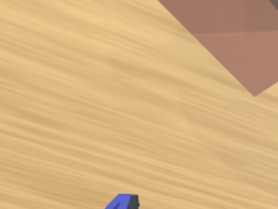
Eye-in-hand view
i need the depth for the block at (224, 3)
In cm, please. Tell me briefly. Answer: From where the picture was taken, the block at (224, 3) is about 22.4 centimeters away.
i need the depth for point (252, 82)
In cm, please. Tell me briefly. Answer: From where the picture was taken, point (252, 82) is about 25.2 centimeters away.
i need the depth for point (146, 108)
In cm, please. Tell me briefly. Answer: From where the picture was taken, point (146, 108) is about 30.3 centimeters away.
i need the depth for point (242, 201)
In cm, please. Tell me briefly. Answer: From where the picture was taken, point (242, 201) is about 34.9 centimeters away.
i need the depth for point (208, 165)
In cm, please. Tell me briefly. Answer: From where the picture was taken, point (208, 165) is about 32.9 centimeters away.
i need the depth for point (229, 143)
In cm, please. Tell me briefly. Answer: From where the picture was taken, point (229, 143) is about 31.4 centimeters away.
